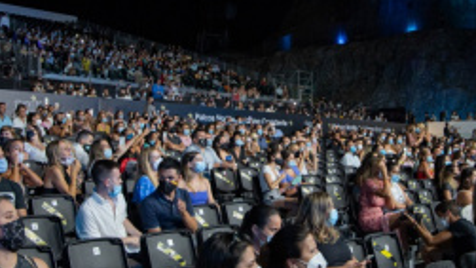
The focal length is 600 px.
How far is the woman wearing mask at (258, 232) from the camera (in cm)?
391.6
